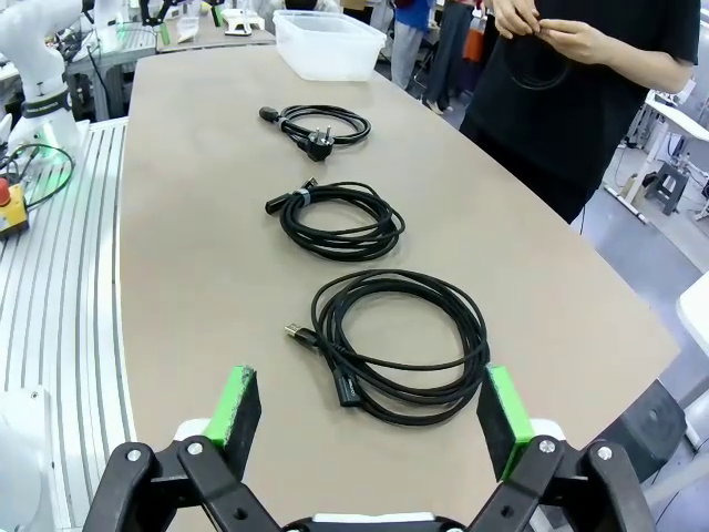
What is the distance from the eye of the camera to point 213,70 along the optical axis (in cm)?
81.7

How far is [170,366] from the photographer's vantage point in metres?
0.299

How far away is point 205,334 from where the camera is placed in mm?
327

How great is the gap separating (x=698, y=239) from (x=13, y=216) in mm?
4353

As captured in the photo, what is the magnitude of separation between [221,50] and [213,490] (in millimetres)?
1160

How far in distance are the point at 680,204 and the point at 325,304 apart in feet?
14.614

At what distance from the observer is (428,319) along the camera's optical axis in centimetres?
37.9

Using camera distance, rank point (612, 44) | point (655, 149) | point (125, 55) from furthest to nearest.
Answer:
point (655, 149)
point (125, 55)
point (612, 44)

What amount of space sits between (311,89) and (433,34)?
3.414 meters

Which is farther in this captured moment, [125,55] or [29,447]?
[125,55]

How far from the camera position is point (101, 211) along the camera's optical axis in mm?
636

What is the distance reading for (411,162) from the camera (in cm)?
59.8

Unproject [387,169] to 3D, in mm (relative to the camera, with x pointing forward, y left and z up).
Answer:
(572, -45, 157)

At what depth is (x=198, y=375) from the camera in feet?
0.977

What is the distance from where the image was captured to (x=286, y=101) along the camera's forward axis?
710mm

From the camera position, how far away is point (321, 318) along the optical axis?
0.351 meters

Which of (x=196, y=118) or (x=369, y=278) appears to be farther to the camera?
(x=196, y=118)

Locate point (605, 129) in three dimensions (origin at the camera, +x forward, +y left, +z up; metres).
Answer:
(0.587, -0.446, 0.263)

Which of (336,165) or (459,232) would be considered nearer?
(459,232)

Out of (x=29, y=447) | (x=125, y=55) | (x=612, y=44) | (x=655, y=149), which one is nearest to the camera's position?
(x=29, y=447)

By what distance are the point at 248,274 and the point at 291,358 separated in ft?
0.347

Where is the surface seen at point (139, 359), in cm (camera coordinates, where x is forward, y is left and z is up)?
(29.6, 18.1, -7.0)

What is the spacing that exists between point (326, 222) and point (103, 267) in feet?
1.230
